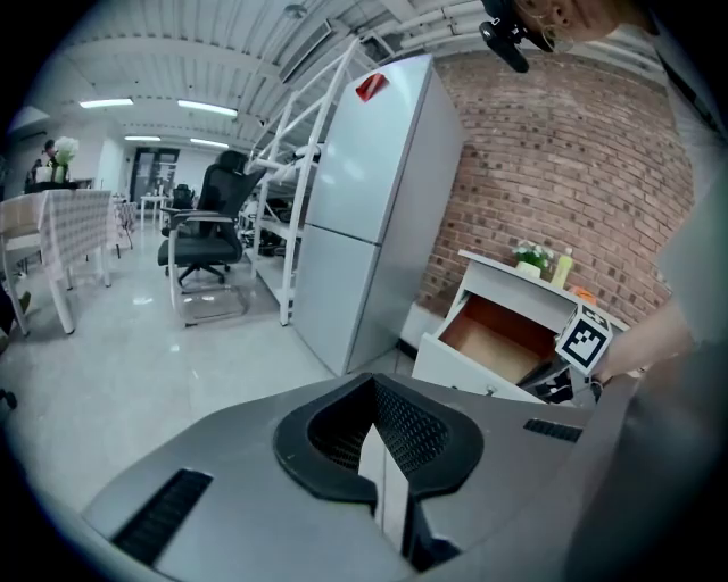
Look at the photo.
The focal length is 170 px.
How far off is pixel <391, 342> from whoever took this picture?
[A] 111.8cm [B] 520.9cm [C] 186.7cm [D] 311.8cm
A
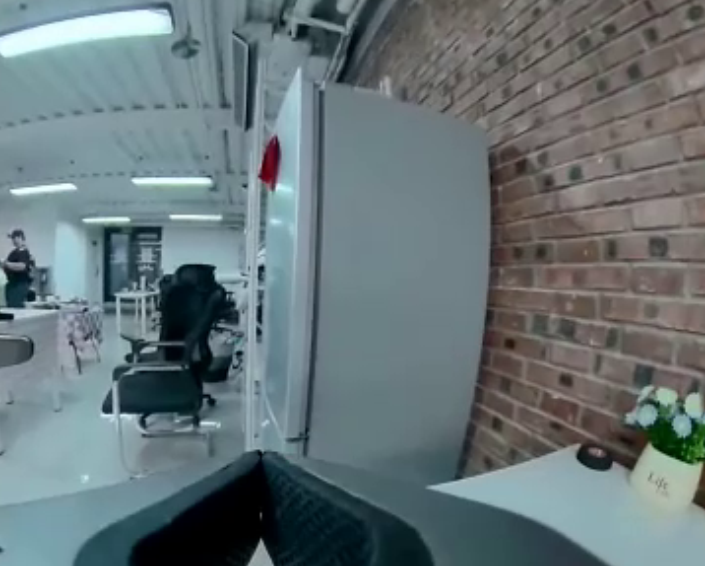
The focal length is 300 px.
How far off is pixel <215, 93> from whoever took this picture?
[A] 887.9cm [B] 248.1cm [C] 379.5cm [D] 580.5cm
B
